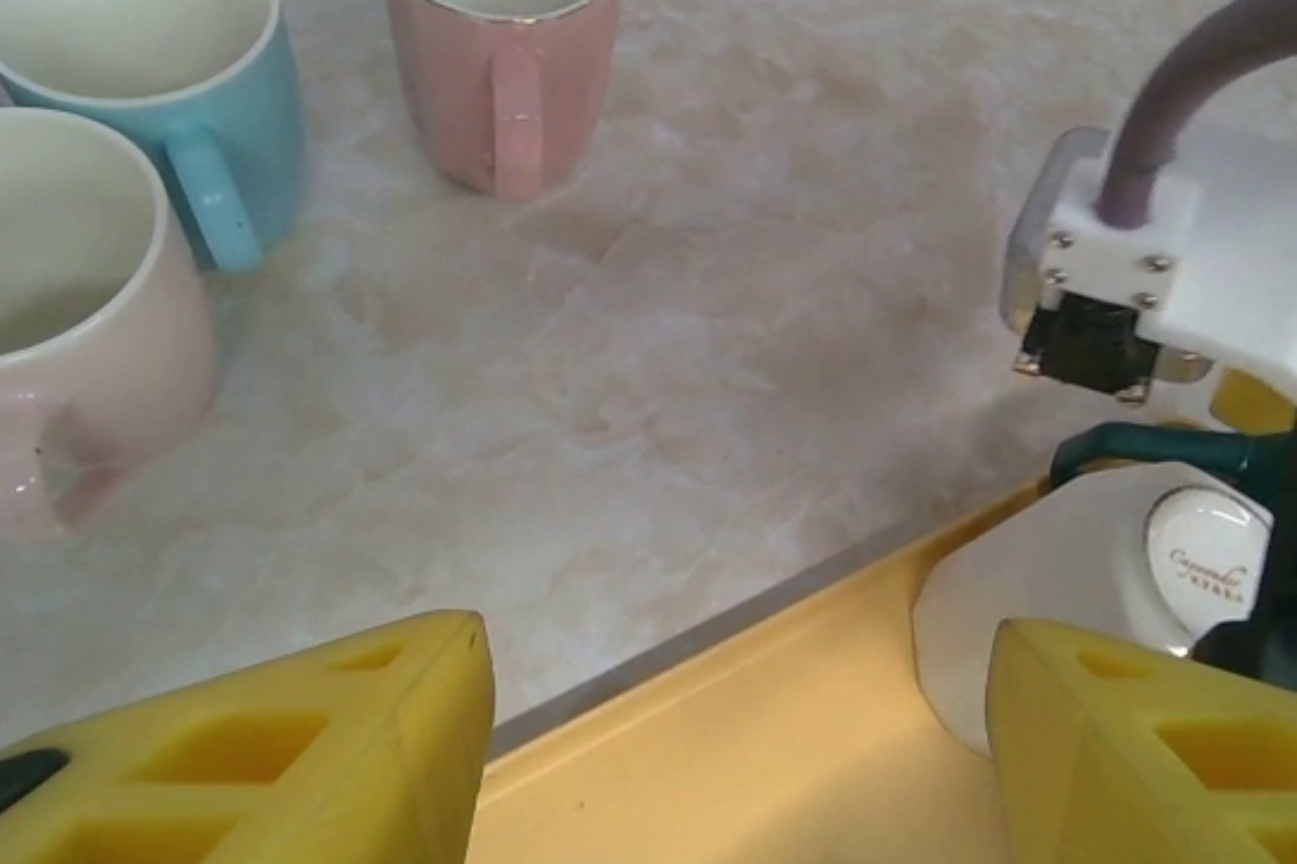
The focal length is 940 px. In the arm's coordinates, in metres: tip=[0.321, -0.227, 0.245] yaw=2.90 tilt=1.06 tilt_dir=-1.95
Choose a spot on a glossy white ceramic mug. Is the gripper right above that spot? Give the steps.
Glossy white ceramic mug: at (101, 336)
Going straight down, the gripper lands at: (564, 843)
Offset right in the image ≈ -0.134 m
Offset up in the image ≈ 0.101 m
Image right, in the arm's axes = (cos(yaw), sin(yaw)) = (cos(2.90), sin(2.90)) = (-0.971, 0.239)
Image up, in the arm's axes = (-sin(yaw), cos(yaw)) = (-0.239, -0.971)
Move = offset right × image right + offset up × image up = -0.134 × (-0.971, 0.239) + 0.101 × (-0.239, -0.971) = (0.106, -0.130) m
Goal = tip + move = (0.321, -0.227) + (0.106, -0.130) = (0.427, -0.357) m
Distance to move = √(0.106² + (-0.130)²) = 0.168 m
Lined up (within 0.02 m)? 0.168 ≥ 0.02, so no
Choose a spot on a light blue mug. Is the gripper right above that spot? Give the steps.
Light blue mug: at (134, 20)
Going straight down, the gripper lands at: (564, 843)
Offset right in the image ≈ -0.173 m
Offset up in the image ≈ 0.229 m
Image right, in the arm's axes = (cos(yaw), sin(yaw)) = (cos(2.90), sin(2.90)) = (-0.971, 0.239)
Image up, in the arm's axes = (-sin(yaw), cos(yaw)) = (-0.239, -0.971)
Move = offset right × image right + offset up × image up = -0.173 × (-0.971, 0.239) + 0.229 × (-0.239, -0.971) = (0.113, -0.264) m
Goal = tip + move = (0.321, -0.227) + (0.113, -0.264) = (0.434, -0.491) m
Distance to move = √(0.113² + (-0.264)²) = 0.287 m
Lined up (within 0.02 m)? 0.287 ≥ 0.02, so no
